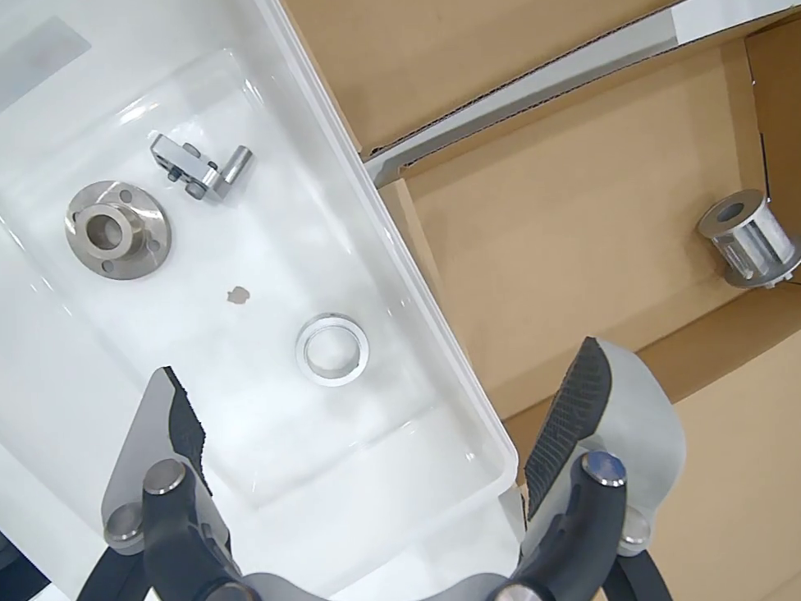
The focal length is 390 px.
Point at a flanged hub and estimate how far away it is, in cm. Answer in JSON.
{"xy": [116, 229], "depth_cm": 21.8}
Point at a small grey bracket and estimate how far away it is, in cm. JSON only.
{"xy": [204, 167], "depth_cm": 21.5}
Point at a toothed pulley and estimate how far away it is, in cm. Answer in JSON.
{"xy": [753, 240], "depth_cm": 26.5}
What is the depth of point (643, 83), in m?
0.27
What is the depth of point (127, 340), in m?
0.25
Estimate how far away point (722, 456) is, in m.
0.28
